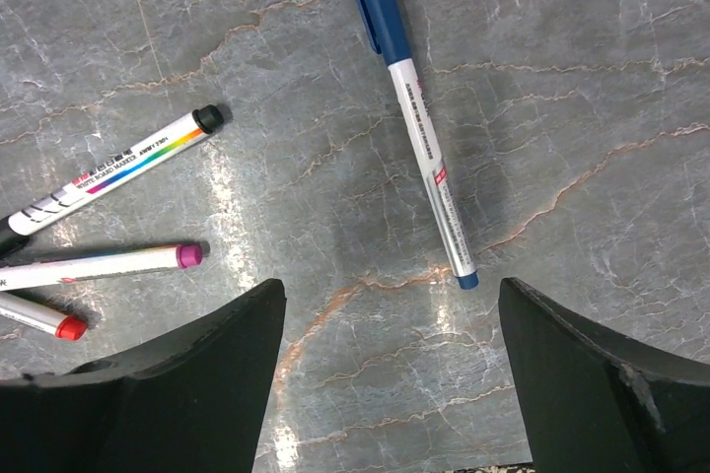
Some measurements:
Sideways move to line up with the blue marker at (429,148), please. 1.4 cm to the right
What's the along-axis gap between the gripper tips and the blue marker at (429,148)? 5.5 cm
